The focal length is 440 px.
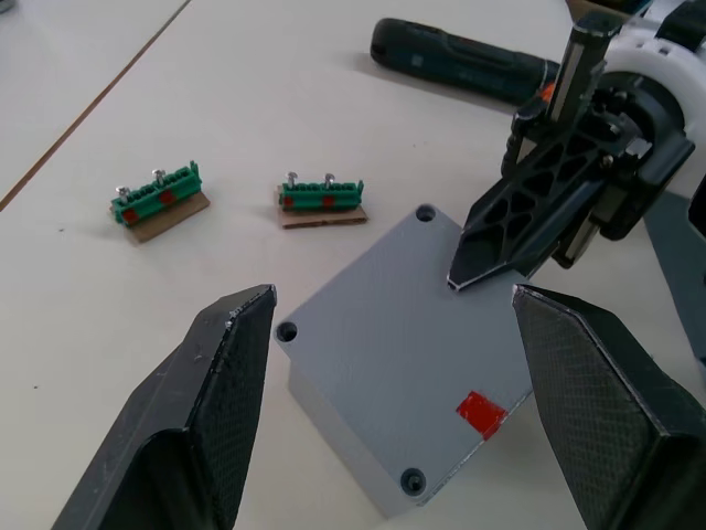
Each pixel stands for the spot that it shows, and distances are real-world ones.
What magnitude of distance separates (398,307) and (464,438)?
4.5 cm

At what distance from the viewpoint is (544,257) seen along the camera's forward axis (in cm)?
15.1

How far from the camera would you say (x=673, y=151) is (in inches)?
5.90

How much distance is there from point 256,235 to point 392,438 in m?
0.147

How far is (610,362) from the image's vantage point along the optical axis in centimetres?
6.4

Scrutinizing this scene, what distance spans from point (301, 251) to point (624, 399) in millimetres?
194

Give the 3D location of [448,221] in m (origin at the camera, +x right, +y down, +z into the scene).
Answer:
(0.035, -0.015, 0.159)

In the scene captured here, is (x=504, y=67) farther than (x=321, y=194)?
Yes

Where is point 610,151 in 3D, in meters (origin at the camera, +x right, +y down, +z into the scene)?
(0.088, -0.038, 0.147)

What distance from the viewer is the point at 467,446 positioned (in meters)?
0.127

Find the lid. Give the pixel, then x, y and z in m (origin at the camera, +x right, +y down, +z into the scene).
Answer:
[402,370], at (0.015, 0.034, 0.138)

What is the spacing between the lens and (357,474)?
175 millimetres

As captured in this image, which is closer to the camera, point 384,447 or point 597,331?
point 597,331

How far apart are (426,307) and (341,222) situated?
4.66 inches

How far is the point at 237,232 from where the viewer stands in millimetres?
240

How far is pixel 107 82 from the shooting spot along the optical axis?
29.8 cm

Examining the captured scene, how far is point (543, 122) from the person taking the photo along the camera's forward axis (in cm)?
15.8
